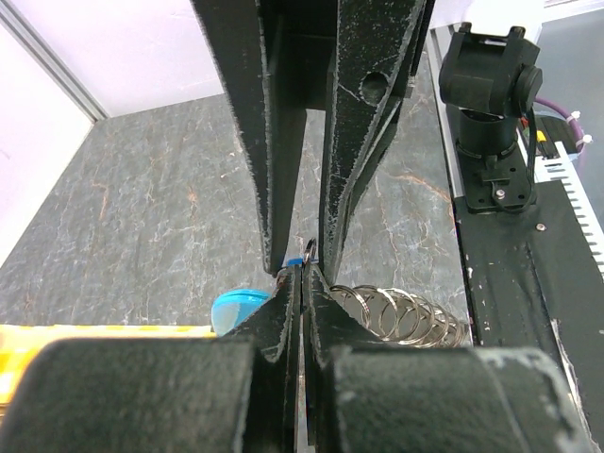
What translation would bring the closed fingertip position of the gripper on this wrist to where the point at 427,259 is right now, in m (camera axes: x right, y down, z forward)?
(0.130, 0.015, 0.245)

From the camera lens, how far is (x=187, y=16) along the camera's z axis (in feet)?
2.160

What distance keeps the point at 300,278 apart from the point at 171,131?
0.645m

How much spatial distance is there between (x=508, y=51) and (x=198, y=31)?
1.834 feet

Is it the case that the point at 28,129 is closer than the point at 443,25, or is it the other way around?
the point at 443,25

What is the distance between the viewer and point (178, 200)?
22.35 inches

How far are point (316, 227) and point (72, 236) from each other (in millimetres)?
414

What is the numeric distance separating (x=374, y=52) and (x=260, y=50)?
3.2 centimetres

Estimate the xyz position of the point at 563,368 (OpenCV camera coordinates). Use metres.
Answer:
(0.210, 0.116, 0.300)

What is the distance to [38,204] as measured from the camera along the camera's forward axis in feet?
2.226

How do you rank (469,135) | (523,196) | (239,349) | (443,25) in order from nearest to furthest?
(239,349) → (523,196) → (469,135) → (443,25)

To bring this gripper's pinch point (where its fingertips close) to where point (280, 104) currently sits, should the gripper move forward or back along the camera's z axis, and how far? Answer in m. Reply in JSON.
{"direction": "back", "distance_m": 0.025}

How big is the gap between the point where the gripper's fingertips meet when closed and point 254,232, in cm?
34.3

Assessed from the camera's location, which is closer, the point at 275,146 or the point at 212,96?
the point at 275,146

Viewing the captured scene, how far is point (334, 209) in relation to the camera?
0.130 meters

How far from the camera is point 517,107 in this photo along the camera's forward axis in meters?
0.352

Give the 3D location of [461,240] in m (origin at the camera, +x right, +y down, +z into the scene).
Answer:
(0.166, 0.013, 0.396)

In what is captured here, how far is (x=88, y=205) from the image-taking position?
24.81 inches

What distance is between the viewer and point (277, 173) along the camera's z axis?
135 mm

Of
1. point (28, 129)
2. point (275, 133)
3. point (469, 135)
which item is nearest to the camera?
point (275, 133)

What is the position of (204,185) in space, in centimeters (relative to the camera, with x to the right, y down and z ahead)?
(-15.9, -6.5, 57.1)

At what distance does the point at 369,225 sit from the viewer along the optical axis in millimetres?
441

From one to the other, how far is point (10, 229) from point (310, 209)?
551 mm

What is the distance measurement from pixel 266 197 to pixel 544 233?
1.136 feet

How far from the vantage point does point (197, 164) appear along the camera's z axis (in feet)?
1.992

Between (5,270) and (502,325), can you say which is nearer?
(502,325)

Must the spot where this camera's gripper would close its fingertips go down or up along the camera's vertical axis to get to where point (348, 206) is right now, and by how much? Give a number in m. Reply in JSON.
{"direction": "up", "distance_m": 0.026}
